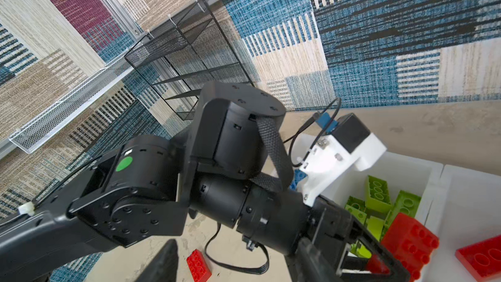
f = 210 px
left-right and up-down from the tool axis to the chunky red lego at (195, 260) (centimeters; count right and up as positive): -9, -35
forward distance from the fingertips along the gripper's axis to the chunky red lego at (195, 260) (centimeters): 23
